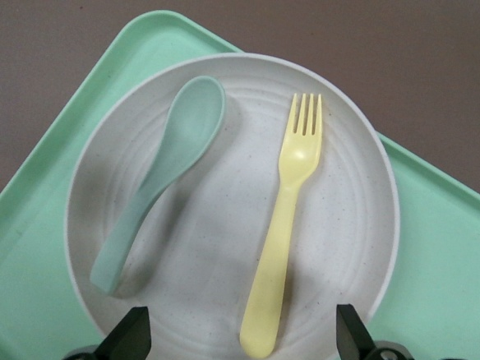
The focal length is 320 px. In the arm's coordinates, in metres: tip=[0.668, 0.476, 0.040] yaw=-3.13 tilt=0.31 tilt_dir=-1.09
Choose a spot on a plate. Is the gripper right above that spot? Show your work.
Plate: at (192, 260)
Where the gripper would land: (251, 307)
Offset right in the image ~ -0.041 m
Offset up in the image ~ 0.026 m
Image right, in the arm's axes = (cos(yaw), sin(yaw)) = (cos(-3.13), sin(-3.13)) = (-1.000, -0.012)
Image up, in the arm's axes = (-sin(yaw), cos(yaw)) = (0.012, -1.000)
Move = offset right * image right + offset up * image up = -0.041 * (-1.000, -0.012) + 0.026 * (0.012, -1.000) = (0.041, -0.026) m
Goal = tip + move = (0.668, 0.476) + (0.041, -0.026) = (0.709, 0.450) m
Distance to move = sqrt(0.041**2 + (-0.026)**2) = 0.049 m
Lined up (within 0.02 m)? 0.049 >= 0.02, so no
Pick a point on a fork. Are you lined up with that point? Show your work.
Fork: at (302, 140)
Where the gripper would land: (251, 307)
Offset right in the image ~ 0.031 m
Offset up in the image ~ 0.100 m
Image right, in the arm's axes = (cos(yaw), sin(yaw)) = (cos(-3.13), sin(-3.13)) = (-1.000, -0.012)
Image up, in the arm's axes = (-sin(yaw), cos(yaw)) = (0.012, -1.000)
Move = offset right * image right + offset up * image up = 0.031 * (-1.000, -0.012) + 0.100 * (0.012, -1.000) = (-0.030, -0.100) m
Goal = tip + move = (0.668, 0.476) + (-0.030, -0.100) = (0.638, 0.376) m
Distance to move = sqrt((-0.030)**2 + (-0.100)**2) = 0.104 m
Lined up (within 0.02 m)? 0.104 >= 0.02, so no
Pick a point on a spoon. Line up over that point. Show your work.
Spoon: at (194, 121)
Where the gripper would land: (251, 307)
Offset right in the image ~ -0.037 m
Offset up in the image ~ 0.115 m
Image right, in the arm's axes = (cos(yaw), sin(yaw)) = (cos(-3.13), sin(-3.13)) = (-1.000, -0.012)
Image up, in the arm's axes = (-sin(yaw), cos(yaw)) = (0.012, -1.000)
Move = offset right * image right + offset up * image up = -0.037 * (-1.000, -0.012) + 0.115 * (0.012, -1.000) = (0.038, -0.115) m
Goal = tip + move = (0.668, 0.476) + (0.038, -0.115) = (0.706, 0.361) m
Distance to move = sqrt(0.038**2 + (-0.115)**2) = 0.121 m
Lined up before the move (within 0.02 m)? 0.121 >= 0.02, so no
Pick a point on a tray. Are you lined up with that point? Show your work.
Tray: at (454, 302)
Where the gripper would land: (251, 307)
Offset right in the image ~ 0.116 m
Offset up in the image ~ 0.002 m
Image right, in the arm's axes = (cos(yaw), sin(yaw)) = (cos(-3.13), sin(-3.13)) = (-1.000, -0.012)
Image up, in the arm's axes = (-sin(yaw), cos(yaw)) = (0.012, -1.000)
Move = offset right * image right + offset up * image up = 0.116 * (-1.000, -0.012) + 0.002 * (0.012, -1.000) = (-0.116, -0.003) m
Goal = tip + move = (0.668, 0.476) + (-0.116, -0.003) = (0.552, 0.473) m
Distance to move = sqrt((-0.116)**2 + (-0.003)**2) = 0.116 m
Lined up (within 0.02 m)? 0.116 >= 0.02, so no
